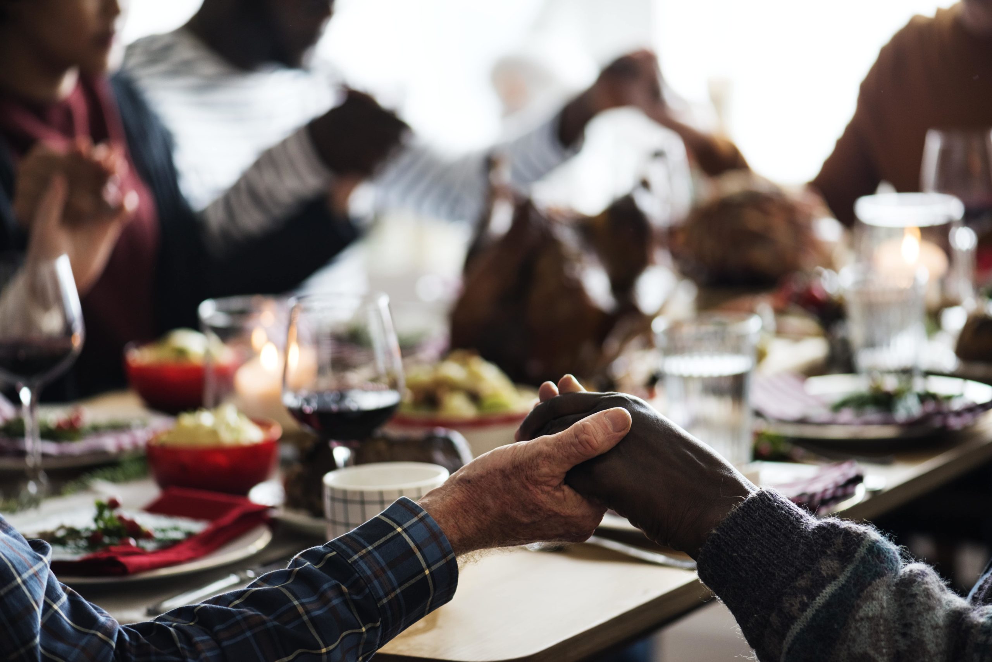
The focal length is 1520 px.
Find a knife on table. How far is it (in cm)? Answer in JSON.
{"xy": [214, 588], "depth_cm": 118.3}
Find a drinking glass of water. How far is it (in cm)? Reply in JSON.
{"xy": [712, 379], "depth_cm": 152.1}
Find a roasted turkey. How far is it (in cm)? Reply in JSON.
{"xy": [557, 288], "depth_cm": 182.2}
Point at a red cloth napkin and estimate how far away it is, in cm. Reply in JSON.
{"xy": [185, 551], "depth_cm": 123.0}
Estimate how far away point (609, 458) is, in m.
1.10
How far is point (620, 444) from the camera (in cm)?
109.6
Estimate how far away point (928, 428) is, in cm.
158.2
